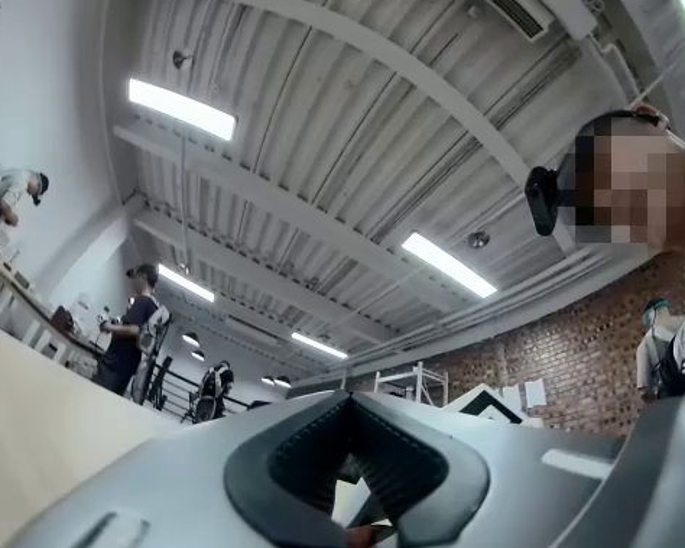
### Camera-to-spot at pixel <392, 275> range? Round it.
about 279 centimetres

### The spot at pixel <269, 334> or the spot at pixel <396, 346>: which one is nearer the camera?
the spot at pixel <396, 346>

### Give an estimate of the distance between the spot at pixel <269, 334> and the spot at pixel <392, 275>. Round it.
about 347 centimetres

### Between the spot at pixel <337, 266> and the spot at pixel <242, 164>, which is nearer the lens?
the spot at pixel <242, 164>

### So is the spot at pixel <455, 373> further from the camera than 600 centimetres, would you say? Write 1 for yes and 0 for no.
0

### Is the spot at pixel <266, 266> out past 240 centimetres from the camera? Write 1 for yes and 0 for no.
1

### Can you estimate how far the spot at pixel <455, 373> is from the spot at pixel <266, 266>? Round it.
about 348 centimetres

